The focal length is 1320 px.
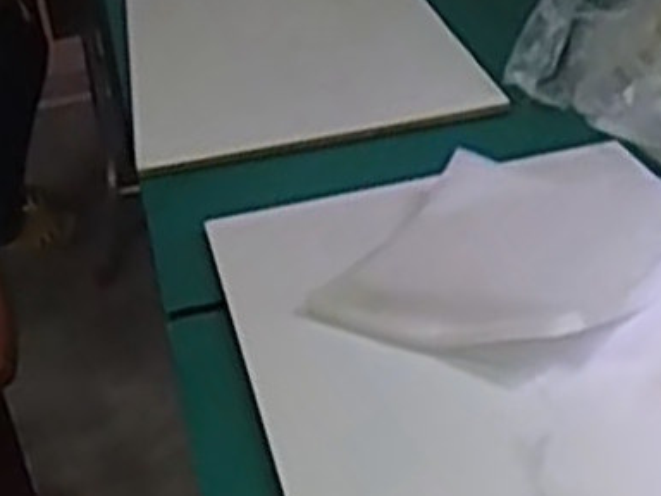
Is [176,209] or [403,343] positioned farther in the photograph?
[176,209]

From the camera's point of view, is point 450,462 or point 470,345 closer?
point 450,462

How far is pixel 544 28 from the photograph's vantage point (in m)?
1.091

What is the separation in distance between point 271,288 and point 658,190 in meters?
0.251

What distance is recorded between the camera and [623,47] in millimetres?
1047

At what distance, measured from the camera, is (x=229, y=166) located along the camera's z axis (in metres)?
1.044

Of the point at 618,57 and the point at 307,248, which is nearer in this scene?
the point at 307,248

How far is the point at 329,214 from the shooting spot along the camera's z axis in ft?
3.065

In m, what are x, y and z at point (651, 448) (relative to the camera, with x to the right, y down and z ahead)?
(0.154, 0.097, 0.654)

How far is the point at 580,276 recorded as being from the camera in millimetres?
765

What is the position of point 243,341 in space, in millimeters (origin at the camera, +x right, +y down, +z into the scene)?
(-52, 56, 787)

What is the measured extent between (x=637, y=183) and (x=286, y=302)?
24.3 centimetres

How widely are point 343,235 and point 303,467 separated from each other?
246 mm

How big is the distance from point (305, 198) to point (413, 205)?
0.349 feet

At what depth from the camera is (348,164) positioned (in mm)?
1004

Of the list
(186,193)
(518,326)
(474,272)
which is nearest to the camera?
(518,326)

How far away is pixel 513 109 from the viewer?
107.8 cm

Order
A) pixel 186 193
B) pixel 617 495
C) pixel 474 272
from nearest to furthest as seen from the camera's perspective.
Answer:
pixel 617 495
pixel 474 272
pixel 186 193

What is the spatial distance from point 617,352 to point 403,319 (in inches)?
4.66

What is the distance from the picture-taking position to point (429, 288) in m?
0.780

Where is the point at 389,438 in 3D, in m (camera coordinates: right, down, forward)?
(0.030, 0.097, 0.679)

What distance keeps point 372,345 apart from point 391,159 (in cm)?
27.8

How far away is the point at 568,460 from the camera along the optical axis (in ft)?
2.139
